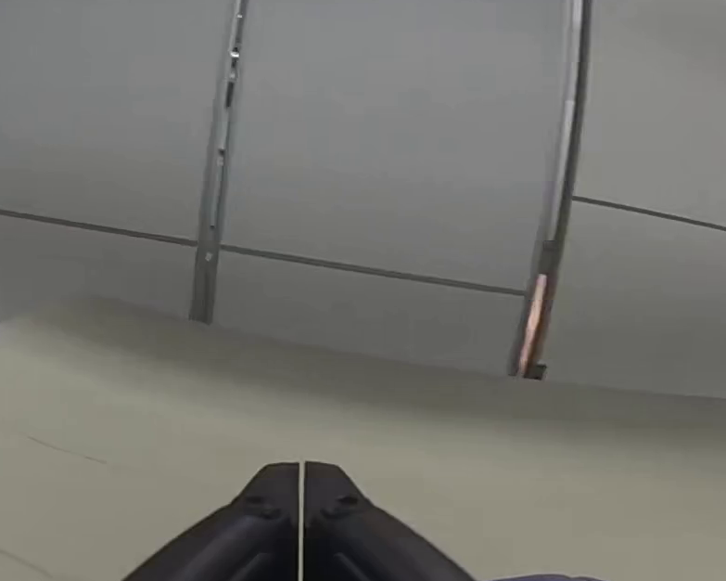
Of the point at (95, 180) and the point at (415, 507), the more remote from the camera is the point at (95, 180).
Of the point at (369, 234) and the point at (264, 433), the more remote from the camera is the point at (369, 234).
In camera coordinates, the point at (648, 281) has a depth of 1.53 m.
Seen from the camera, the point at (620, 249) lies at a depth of 1.51 m.
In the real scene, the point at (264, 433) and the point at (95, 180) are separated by 1.17 m, point to point.
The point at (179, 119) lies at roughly 1.46 m from the camera.
